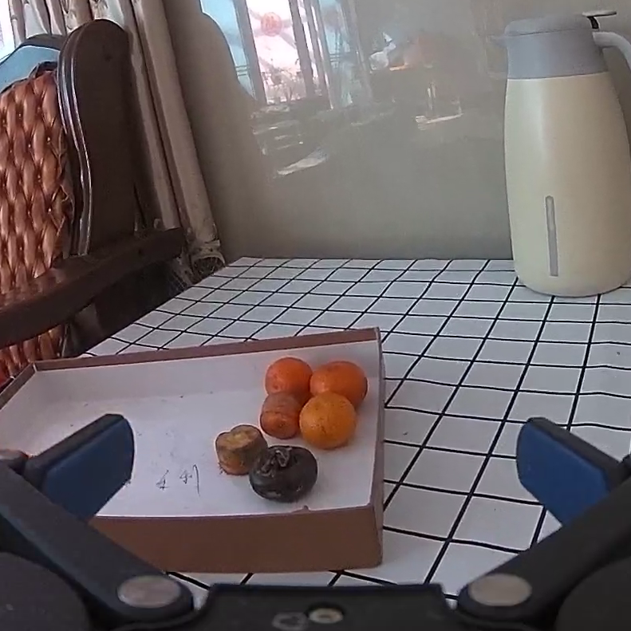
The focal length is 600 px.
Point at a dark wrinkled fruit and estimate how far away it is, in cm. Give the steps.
Position in the image: (285, 471)
Edge pixels: (249, 474), (317, 474)
Apparent span = 317 - 249 = 68 px
Real span ≈ 4.3 cm
Depth = focal length * real span / apparent span = 600 * 4.3 / 68 = 37.9 cm
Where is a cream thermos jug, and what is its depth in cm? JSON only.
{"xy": [569, 176], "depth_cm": 52.4}
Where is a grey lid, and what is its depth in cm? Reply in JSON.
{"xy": [547, 46], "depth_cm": 49.8}
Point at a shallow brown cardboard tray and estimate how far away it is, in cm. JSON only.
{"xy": [228, 522], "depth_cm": 29.4}
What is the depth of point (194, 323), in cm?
69.2
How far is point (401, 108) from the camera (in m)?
0.733
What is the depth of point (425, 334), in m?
0.561
